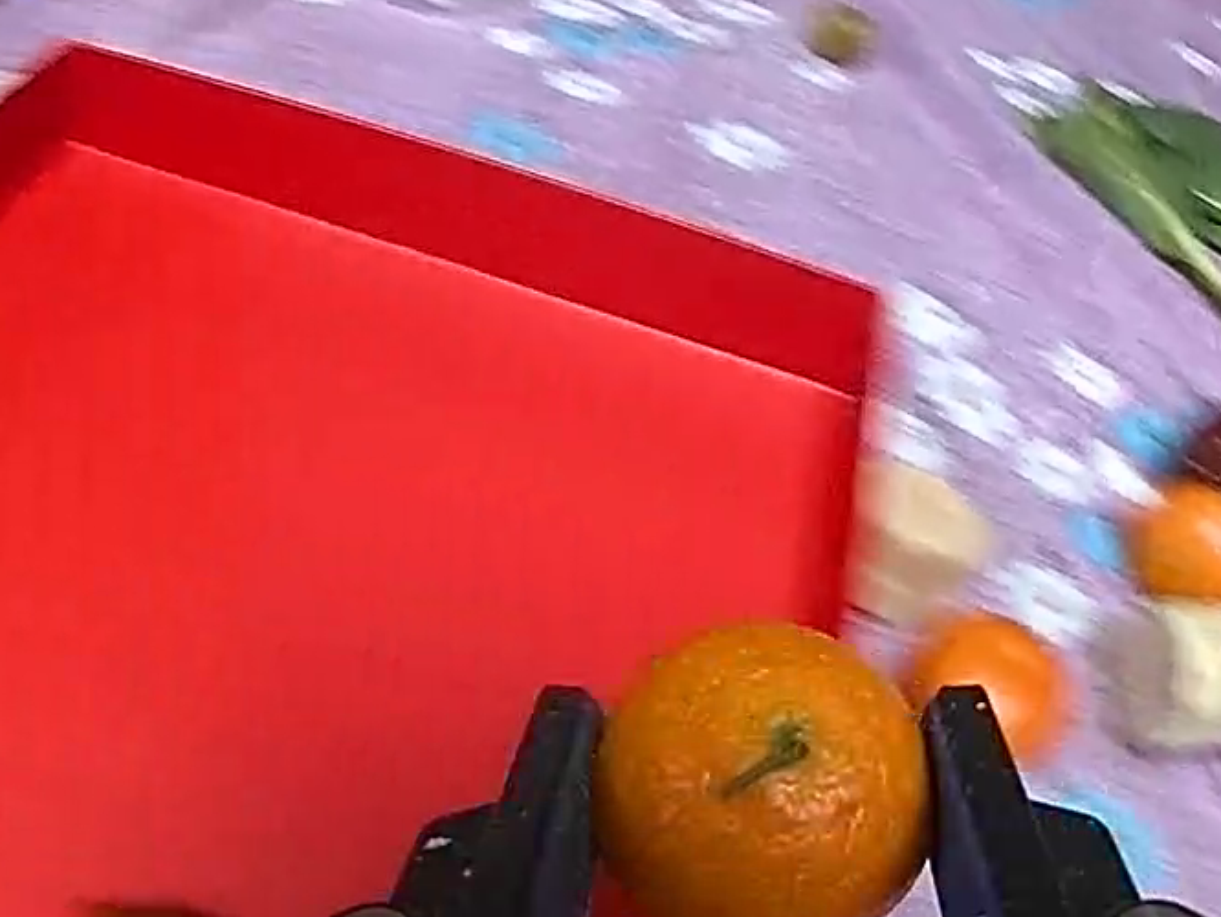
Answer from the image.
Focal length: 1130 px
[request] Is the orange @ (763, 780) wider than 2 cm in width?
[reply] yes
[request] With the orange @ (763, 780) as the reference, is the red tray @ (213, 450) to its left or right in the image?
[reply] left
[request] Up or down in the image: which way must the orange @ (763, 780) move to reach the red tray @ (213, 450)?
[reply] up
[request] To end up at the red tray @ (213, 450), does the orange @ (763, 780) have to move farther from the camera or closer to it?
[reply] farther
